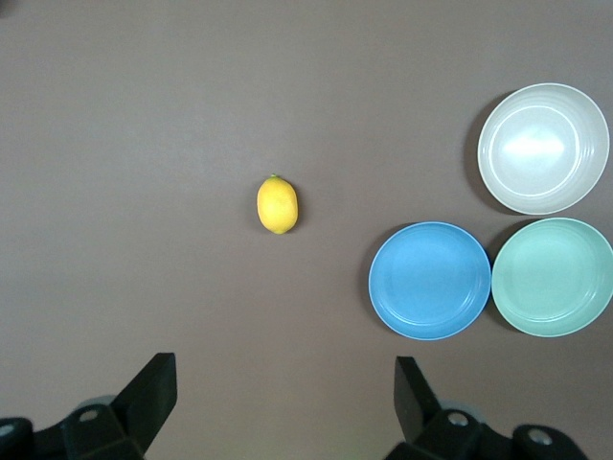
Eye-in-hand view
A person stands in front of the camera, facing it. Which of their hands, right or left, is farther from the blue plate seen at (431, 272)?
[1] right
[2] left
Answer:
[1] right
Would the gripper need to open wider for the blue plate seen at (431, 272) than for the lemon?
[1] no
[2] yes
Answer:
[2] yes
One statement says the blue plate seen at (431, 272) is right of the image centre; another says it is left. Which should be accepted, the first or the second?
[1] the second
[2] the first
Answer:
[2] the first
